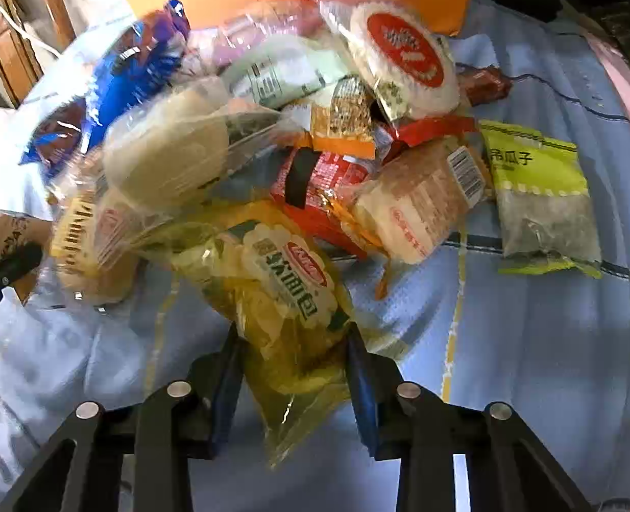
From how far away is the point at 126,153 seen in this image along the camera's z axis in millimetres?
121

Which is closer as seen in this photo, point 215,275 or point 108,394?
point 215,275

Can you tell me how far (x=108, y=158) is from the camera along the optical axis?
12.2 cm

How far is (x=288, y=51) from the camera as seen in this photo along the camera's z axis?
0.460 ft

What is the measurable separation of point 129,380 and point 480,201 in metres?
0.218

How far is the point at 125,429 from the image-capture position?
0.059 m

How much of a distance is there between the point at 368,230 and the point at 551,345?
118 mm

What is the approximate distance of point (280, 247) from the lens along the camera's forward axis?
116mm

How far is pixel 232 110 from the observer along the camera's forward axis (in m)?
0.130

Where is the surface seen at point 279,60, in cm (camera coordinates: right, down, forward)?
(-1.7, -10.2, 14.2)

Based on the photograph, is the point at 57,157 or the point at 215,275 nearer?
the point at 215,275

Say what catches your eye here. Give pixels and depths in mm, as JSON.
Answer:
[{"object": "seed packet", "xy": [543, 199], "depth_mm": 127}, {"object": "round red-label cake", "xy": [405, 51], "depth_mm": 121}, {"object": "yellow bread bag", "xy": [288, 291], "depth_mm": 108}]

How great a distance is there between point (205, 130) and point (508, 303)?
167 mm

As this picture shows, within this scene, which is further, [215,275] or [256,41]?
[256,41]

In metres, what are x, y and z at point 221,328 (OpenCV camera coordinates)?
(-0.046, 0.036, 0.148)

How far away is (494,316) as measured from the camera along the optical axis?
13.7cm

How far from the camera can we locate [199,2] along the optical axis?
0.198m

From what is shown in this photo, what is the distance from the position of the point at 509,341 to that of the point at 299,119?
5.87 inches
